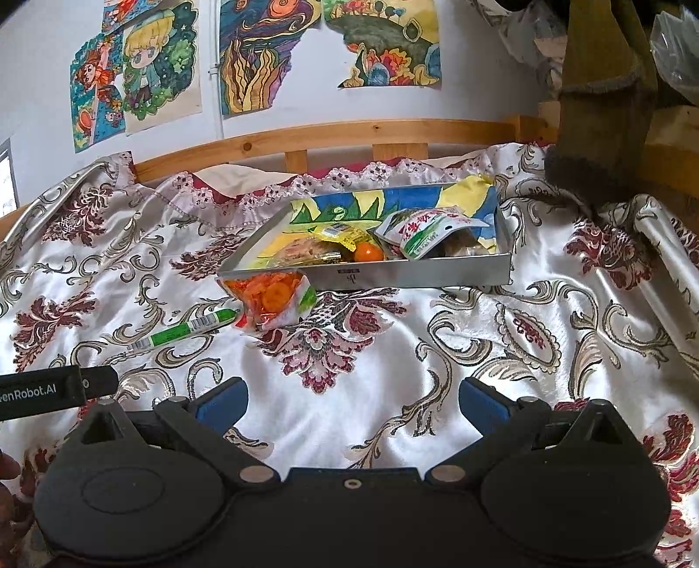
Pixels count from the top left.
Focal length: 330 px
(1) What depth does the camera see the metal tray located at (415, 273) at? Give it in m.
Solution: I'd say 0.317 metres.
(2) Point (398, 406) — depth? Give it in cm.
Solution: The depth is 20.3 centimetres.
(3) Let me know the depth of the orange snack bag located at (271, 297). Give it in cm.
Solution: That's 28.4 centimetres.
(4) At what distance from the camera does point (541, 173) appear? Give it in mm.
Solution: 382 millimetres, roughly.
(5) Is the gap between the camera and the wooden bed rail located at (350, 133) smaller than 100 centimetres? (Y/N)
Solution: Y.
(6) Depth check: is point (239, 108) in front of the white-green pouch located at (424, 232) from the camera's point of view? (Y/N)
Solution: N.
